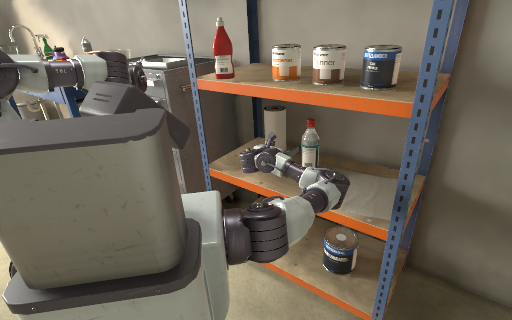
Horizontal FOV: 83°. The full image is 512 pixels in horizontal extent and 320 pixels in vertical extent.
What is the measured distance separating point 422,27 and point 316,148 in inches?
22.92

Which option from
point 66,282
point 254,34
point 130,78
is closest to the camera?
point 66,282

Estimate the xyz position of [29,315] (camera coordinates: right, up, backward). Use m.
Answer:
(-0.238, -0.163, -0.303)

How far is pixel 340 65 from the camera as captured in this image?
94.7cm

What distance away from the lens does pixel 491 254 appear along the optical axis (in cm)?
119.7

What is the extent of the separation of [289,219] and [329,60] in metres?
0.583

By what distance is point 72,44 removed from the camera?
2.709m

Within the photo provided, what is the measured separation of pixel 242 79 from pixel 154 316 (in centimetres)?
95.8

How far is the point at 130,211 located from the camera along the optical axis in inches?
11.11

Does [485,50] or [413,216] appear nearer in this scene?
[485,50]

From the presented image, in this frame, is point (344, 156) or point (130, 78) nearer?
point (130, 78)

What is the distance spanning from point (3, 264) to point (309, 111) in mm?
1884

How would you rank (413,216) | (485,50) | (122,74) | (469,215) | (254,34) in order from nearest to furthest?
(122,74), (485,50), (469,215), (413,216), (254,34)

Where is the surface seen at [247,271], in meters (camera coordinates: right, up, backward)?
(-0.044, -0.573, -1.482)

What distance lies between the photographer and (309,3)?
125.0 cm

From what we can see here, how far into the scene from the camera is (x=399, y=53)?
2.746 ft

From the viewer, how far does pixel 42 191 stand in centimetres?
26.1

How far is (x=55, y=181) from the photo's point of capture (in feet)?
0.847

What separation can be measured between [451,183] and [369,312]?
0.619m

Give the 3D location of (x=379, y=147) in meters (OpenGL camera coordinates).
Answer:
(0.560, 0.057, -1.309)

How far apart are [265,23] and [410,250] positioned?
1.320 meters

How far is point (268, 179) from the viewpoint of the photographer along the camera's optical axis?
50.03 inches
